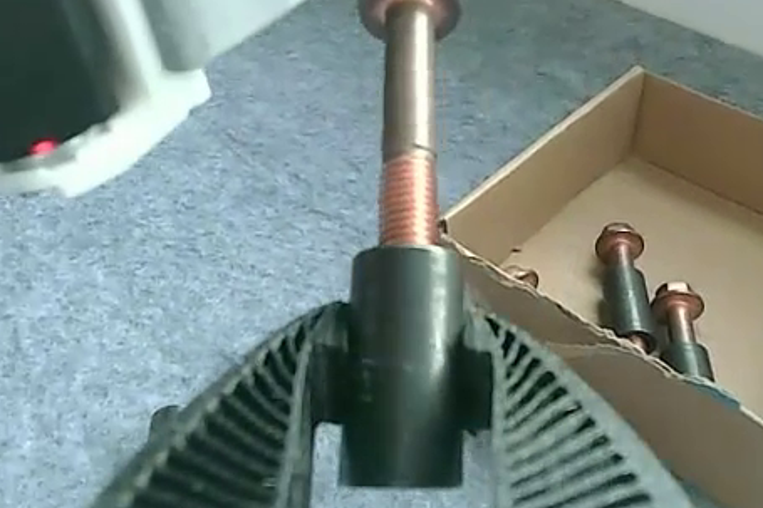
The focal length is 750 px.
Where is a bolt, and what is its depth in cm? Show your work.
Pixel: (676, 304)
Edge pixels: (678, 282), (678, 341)
Apparent span = 341 - 282 = 59 px
Actual span ~ 2.4 cm
Distance from the camera = focal length * actual span / apparent span = 750 * 2.4 / 59 = 30.5 cm
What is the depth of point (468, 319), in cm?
12.1
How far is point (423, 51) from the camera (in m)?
0.137
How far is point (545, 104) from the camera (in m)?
0.445
